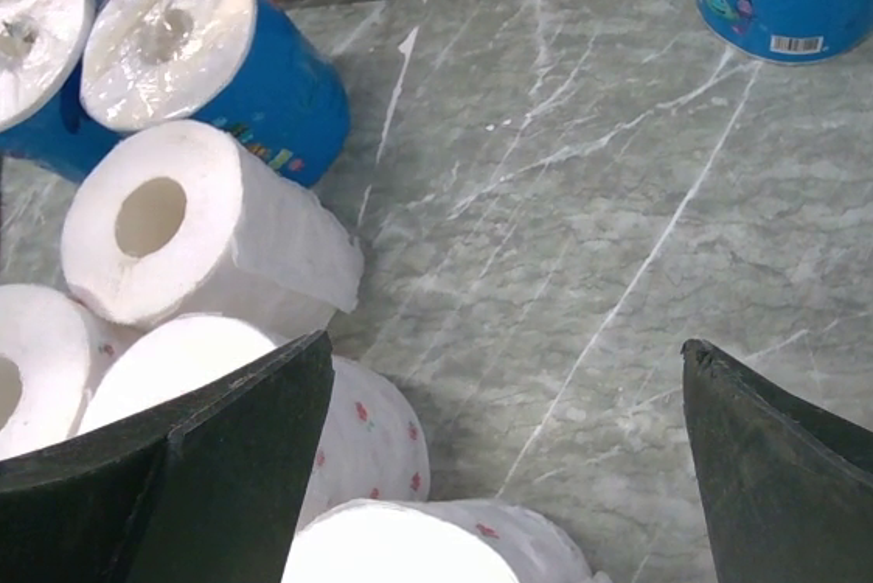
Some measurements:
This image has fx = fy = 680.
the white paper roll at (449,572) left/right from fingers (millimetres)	20 to the left
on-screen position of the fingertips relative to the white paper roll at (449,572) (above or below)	above
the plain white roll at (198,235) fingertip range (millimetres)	215
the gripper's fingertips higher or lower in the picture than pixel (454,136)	lower
